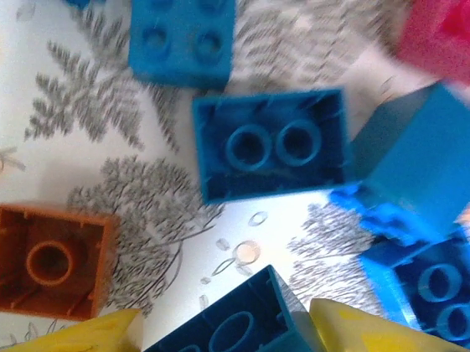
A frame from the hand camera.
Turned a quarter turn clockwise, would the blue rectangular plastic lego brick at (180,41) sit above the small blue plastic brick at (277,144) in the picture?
Yes
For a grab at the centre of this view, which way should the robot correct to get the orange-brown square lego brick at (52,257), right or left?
Left
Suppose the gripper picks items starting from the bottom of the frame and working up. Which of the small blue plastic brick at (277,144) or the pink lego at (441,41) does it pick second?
The pink lego
